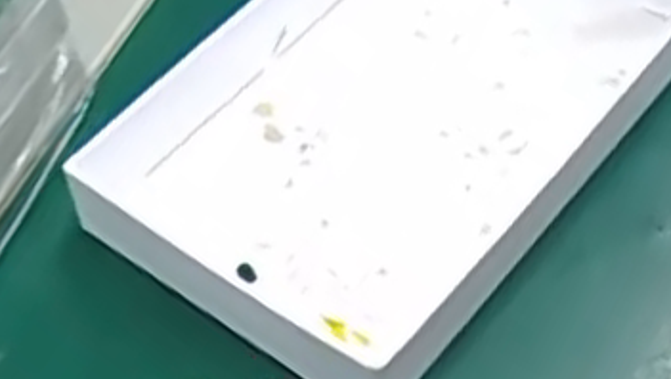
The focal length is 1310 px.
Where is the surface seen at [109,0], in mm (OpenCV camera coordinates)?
(-68, -57, 392)

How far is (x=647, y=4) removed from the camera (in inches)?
15.36

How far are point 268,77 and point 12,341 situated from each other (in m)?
0.103

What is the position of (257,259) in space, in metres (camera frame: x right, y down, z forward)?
(-0.020, 0.018, 0.333)

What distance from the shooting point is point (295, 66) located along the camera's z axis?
37.6cm

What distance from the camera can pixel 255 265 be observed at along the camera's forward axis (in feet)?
1.093

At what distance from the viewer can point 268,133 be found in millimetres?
365

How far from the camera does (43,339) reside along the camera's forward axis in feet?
1.073

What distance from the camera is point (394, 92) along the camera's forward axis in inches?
14.44

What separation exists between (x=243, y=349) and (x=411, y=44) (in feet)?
0.348

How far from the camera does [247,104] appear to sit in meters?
0.369

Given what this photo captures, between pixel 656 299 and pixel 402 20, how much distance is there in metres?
0.112

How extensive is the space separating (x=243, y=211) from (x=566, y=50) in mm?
108

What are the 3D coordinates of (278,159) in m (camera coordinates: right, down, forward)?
(-0.016, -0.008, 0.359)

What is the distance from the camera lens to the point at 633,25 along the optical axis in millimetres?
385

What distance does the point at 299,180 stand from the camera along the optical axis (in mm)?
351
